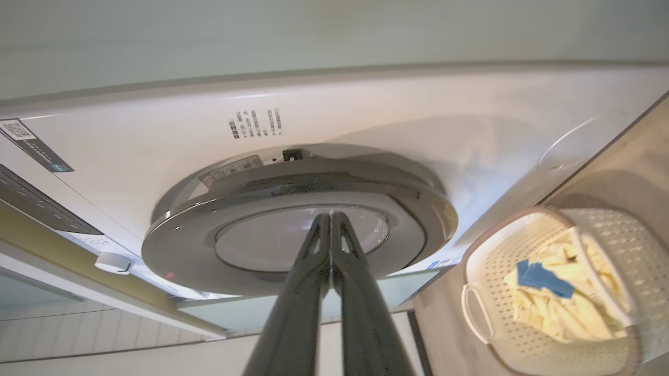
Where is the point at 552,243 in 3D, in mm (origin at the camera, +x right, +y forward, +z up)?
(357, 408, -90)

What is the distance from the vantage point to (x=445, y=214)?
1.104 feet

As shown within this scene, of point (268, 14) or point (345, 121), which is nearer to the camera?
point (268, 14)

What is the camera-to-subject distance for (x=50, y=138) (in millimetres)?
209

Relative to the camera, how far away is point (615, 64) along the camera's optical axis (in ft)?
0.76

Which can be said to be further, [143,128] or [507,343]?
[507,343]

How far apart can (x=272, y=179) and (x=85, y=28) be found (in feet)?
0.54

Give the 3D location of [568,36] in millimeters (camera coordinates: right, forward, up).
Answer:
(195, 201, 126)

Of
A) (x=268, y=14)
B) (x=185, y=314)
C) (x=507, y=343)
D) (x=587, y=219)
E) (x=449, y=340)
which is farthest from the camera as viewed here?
(x=449, y=340)

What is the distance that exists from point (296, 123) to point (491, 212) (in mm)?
413

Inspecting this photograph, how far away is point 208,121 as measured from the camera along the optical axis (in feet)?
0.72

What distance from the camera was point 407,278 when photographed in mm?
812

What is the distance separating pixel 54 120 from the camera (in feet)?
0.65

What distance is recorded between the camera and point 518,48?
0.21m

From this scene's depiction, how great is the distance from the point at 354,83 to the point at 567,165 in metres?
0.37

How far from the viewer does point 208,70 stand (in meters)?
0.19

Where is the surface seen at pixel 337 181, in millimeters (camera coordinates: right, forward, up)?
(4, 247, 6)

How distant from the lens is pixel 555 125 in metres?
0.29

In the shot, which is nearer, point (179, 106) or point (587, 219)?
point (179, 106)

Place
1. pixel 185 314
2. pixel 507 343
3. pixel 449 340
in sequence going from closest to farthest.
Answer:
pixel 507 343 → pixel 185 314 → pixel 449 340

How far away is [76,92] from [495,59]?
340 mm

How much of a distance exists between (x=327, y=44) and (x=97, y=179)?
26.7 cm

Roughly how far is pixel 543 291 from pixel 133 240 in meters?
0.68
